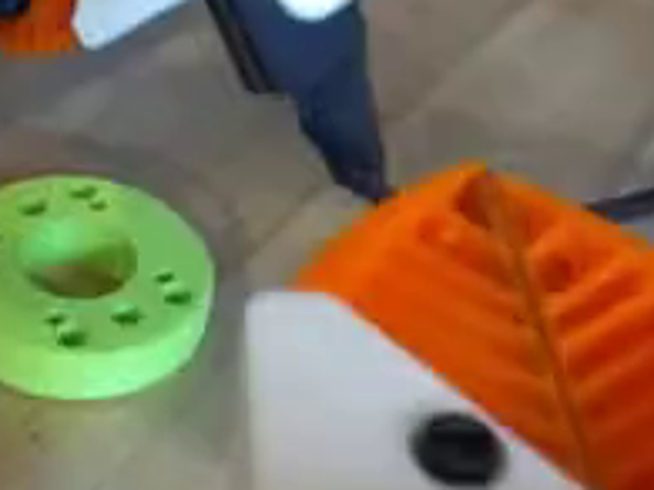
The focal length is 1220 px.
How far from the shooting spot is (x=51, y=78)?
1.619 ft

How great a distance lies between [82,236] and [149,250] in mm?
25

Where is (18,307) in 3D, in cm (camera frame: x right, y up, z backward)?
(-9.3, -1.9, -36.3)

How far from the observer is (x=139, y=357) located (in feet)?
1.188

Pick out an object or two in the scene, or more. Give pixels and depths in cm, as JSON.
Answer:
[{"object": "green disc", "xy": [82, 280], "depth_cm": 40.0}]

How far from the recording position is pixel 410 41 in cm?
57.2

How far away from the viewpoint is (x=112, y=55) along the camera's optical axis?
0.516 meters

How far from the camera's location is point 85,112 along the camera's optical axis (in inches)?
18.89

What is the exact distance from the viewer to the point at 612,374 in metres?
0.137

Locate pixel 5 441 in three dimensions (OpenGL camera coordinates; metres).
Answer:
(-0.093, -0.057, -0.349)

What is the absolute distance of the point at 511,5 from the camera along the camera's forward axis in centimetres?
62.1

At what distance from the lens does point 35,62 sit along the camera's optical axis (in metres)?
0.500
